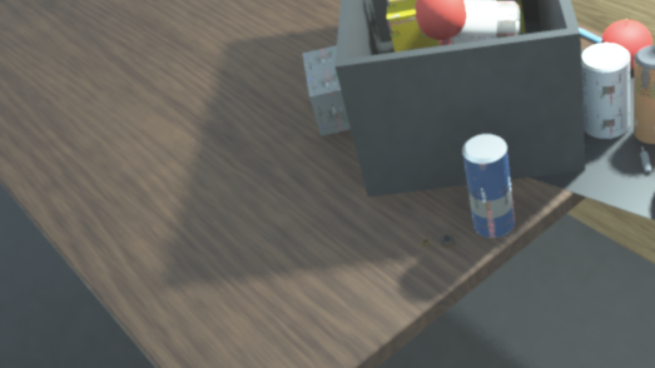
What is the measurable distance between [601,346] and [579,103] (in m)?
1.12

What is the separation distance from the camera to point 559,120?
1.12m

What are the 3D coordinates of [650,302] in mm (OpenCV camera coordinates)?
(787, 290, 2113)

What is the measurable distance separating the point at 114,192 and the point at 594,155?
27.74 inches

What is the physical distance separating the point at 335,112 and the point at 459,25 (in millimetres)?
252

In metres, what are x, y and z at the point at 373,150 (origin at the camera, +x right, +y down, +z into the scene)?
(0.061, -0.044, 1.173)

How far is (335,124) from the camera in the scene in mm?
1343

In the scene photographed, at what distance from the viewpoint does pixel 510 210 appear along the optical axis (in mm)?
1098

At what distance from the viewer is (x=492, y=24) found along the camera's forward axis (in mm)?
1219

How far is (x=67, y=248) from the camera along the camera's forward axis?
1286mm

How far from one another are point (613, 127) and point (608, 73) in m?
0.09

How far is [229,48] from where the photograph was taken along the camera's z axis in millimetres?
1609

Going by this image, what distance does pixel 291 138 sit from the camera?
136.9cm

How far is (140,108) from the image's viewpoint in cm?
151.9

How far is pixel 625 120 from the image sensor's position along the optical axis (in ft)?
3.92

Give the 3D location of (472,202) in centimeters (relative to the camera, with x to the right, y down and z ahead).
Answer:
(18.0, 2.3, 109.3)

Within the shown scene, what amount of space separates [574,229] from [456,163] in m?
1.27
